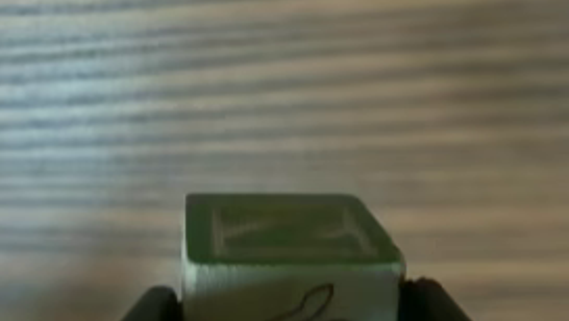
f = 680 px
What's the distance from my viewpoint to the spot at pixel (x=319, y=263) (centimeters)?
That's 8.6 cm.
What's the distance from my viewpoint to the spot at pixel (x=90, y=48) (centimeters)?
That's 18.9 cm.
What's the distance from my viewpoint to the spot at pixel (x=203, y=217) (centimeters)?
That's 9.9 cm.
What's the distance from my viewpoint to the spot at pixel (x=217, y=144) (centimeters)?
That's 20.5 cm.
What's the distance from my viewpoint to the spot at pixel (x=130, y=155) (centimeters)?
That's 21.3 cm.
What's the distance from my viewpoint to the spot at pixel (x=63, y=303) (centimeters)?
That's 26.6 cm.
